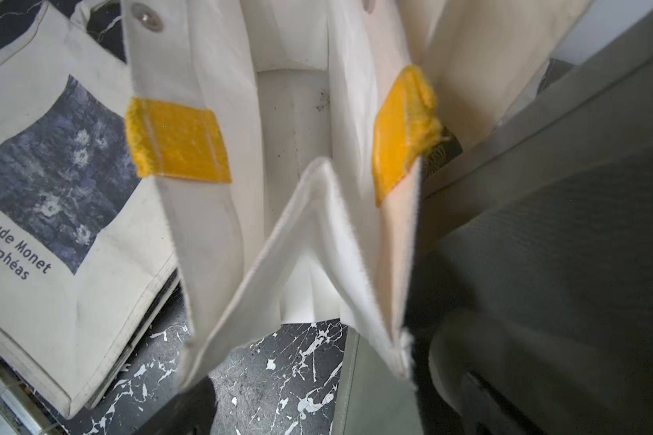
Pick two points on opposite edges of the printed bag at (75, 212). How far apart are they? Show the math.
Real size ~ 42.9 cm
Endpoints: (75, 25), (75, 414)
Size in pixels = 414 - 25 = 389 px
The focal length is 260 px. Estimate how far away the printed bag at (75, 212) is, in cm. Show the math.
Depth = focal length * real size / size in pixels = 260 * 42.9 / 389 = 28.7 cm
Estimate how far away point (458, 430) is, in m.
0.11
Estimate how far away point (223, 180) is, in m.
0.12
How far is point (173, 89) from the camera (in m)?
0.12
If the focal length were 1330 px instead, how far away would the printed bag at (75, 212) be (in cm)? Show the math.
Depth = focal length * real size / size in pixels = 1330 * 42.9 / 389 = 146.7 cm
